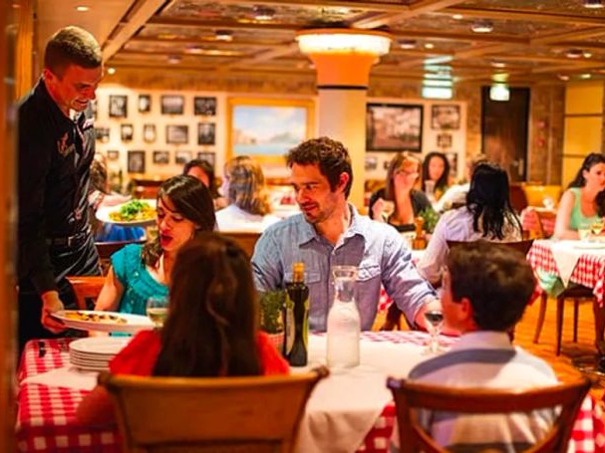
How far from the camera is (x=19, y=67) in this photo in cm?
713

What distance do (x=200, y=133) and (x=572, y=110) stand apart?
682cm

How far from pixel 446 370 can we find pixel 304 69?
47.2 ft

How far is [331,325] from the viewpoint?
3078 mm

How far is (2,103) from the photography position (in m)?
1.87

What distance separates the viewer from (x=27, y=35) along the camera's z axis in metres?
7.34

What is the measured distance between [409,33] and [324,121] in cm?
132

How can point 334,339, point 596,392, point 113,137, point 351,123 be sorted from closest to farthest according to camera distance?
point 334,339 → point 596,392 → point 351,123 → point 113,137

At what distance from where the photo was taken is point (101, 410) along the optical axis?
2.51 meters

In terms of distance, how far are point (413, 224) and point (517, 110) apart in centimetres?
1179

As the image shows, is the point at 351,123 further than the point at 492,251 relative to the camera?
Yes

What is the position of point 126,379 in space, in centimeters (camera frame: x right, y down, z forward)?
(-36, 31, 219)

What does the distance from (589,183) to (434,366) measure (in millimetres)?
6313

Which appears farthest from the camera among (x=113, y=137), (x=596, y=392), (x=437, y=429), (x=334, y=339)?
(x=113, y=137)

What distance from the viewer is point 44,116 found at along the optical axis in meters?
3.86

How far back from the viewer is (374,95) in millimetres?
18777

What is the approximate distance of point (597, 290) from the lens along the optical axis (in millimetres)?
7240

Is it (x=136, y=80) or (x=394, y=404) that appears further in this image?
(x=136, y=80)

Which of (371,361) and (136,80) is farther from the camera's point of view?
(136,80)

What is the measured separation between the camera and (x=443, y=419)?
240 cm

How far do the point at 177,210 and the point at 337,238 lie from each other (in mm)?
648

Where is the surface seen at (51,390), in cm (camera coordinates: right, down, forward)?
(-65, 43, 279)

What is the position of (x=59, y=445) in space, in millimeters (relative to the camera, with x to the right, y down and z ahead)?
(-572, 515, 2537)
